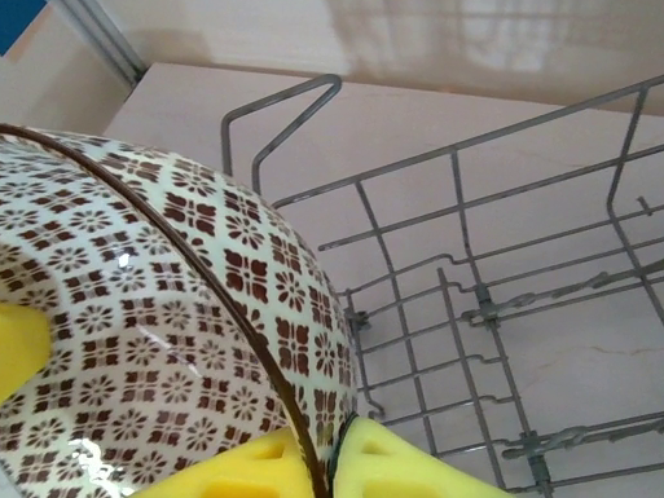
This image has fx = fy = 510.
How far does the camera sit from the surface at (99, 241) in centimetres? Tell me briefly. That's 14.0 centimeters.
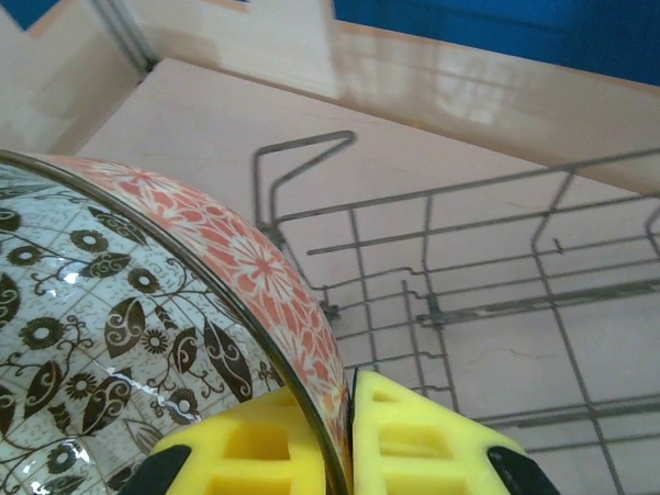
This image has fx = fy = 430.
How far does the camera sit from the surface at (4, 263) in centimetres? Tell me briefly. That's 11.6 centimeters.
